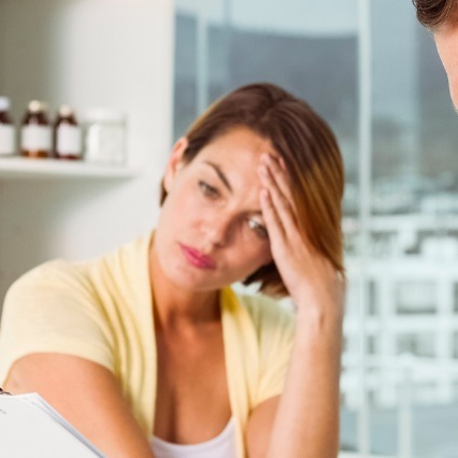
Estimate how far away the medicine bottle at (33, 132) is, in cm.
198.8
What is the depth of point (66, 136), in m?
2.010
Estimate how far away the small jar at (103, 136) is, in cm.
204.7
